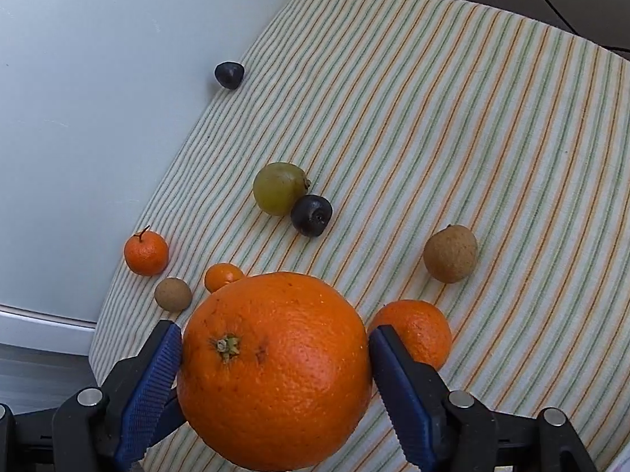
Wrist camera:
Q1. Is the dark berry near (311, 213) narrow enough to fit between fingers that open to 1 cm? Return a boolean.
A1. false

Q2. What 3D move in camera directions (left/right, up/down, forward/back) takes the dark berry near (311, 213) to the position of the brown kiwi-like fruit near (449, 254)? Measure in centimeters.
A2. right 5.4 cm / down 2.1 cm / back 5.4 cm

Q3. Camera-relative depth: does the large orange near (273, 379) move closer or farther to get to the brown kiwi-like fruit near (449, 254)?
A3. farther

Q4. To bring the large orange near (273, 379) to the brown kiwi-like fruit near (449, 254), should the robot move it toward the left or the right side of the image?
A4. right

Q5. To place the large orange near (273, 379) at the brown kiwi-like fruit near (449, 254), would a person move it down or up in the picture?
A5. up

